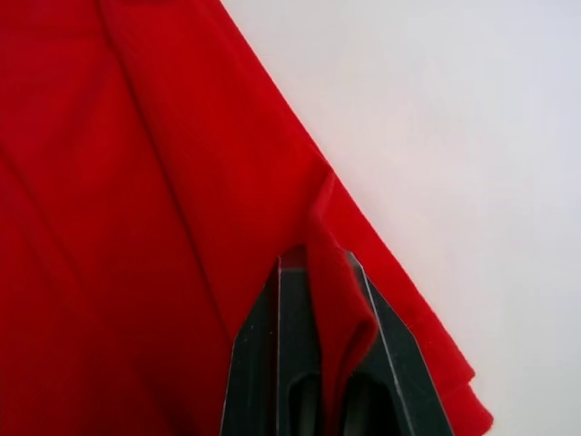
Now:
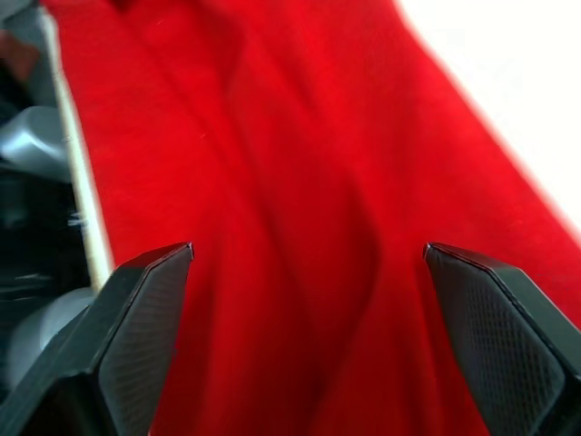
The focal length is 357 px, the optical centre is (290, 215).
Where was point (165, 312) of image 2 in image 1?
on the gripper
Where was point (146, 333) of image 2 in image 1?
on the gripper
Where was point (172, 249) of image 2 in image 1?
on the gripper
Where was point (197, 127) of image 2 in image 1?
out of view
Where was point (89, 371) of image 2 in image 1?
on the gripper
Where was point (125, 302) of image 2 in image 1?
on the gripper
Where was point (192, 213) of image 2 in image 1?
out of view
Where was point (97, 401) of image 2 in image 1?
on the gripper
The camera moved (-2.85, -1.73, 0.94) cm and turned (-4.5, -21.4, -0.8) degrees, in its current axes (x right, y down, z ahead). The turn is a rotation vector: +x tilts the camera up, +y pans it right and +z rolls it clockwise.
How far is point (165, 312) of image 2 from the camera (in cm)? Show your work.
Match in image 1: it moves with the camera, so can't triangulate
Depth ≈ 8.0 cm
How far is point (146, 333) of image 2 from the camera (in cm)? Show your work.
Match in image 1: it moves with the camera, so can't triangulate
Depth ≈ 7.0 cm
